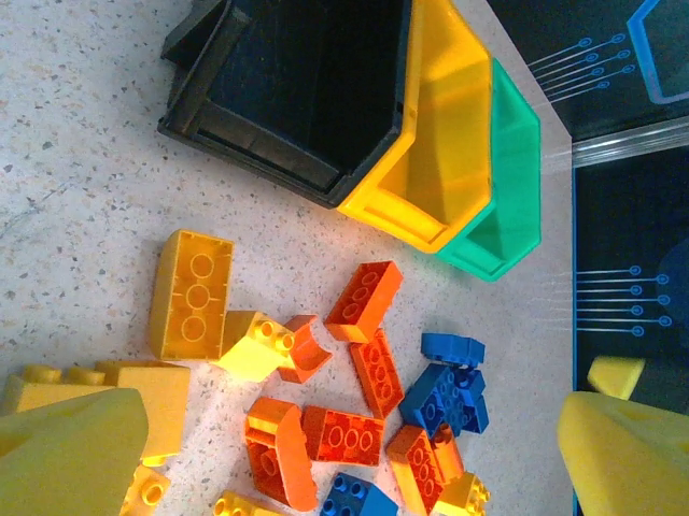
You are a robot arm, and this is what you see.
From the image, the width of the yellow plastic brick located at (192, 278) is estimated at 1.4 inches.
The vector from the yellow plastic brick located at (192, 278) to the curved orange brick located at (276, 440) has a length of 3.9 inches.
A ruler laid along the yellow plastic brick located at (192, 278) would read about 2.5 inches.
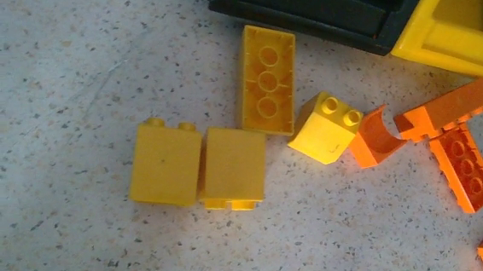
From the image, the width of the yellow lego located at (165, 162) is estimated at 1.2 inches.
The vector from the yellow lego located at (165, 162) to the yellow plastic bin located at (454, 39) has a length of 7.9 inches.
